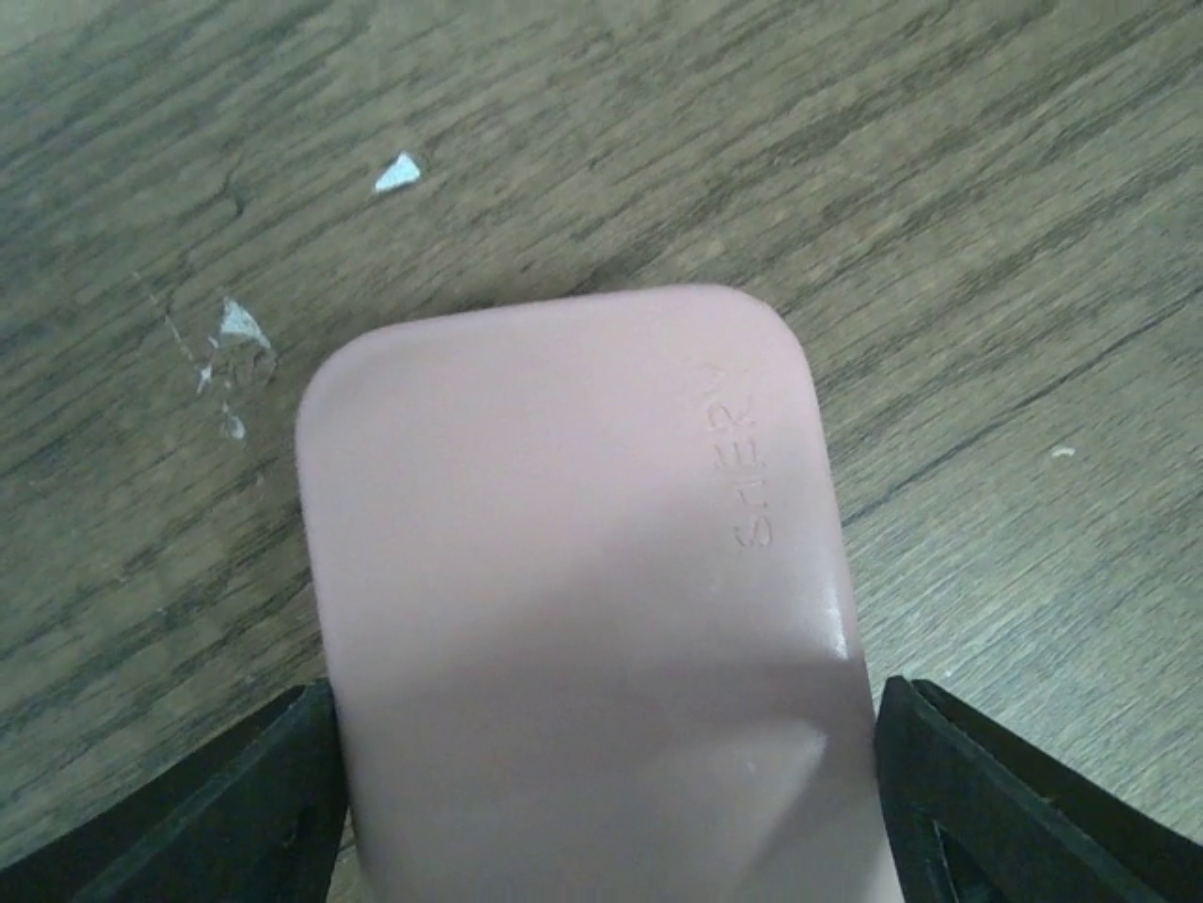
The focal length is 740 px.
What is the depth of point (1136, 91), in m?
0.135
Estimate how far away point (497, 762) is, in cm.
8.9
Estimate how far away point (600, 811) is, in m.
0.088
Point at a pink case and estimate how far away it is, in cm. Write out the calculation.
Position in the image: (564, 565)
Endpoints: (328, 663), (850, 581)
Apparent size = √((850 − 328)² + (663 − 581)²) = 528 px
True size ≈ 6.6 cm
Depth = focal length × true size / apparent size = 740 × 6.6 / 528 = 9.2 cm
